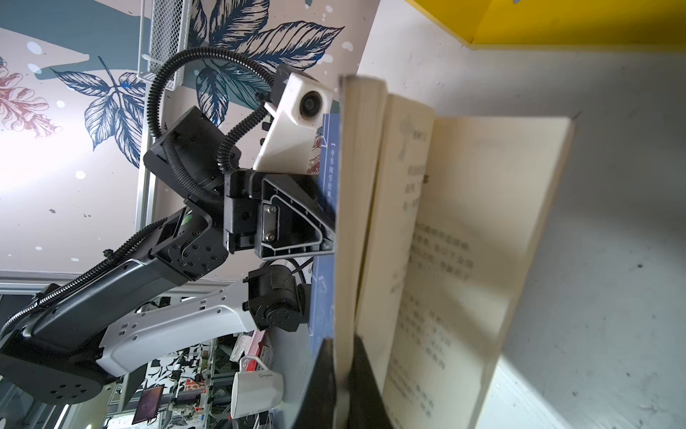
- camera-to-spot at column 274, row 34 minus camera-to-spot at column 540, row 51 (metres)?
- About 0.303 m.
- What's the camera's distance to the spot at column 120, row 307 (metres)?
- About 0.280 m.
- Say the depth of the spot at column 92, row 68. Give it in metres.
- About 0.441 m.
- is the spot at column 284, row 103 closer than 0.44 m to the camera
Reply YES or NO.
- YES.
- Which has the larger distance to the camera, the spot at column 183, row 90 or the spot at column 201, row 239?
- The spot at column 183, row 90.
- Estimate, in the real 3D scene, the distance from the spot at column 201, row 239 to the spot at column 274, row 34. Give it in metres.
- About 0.453 m.
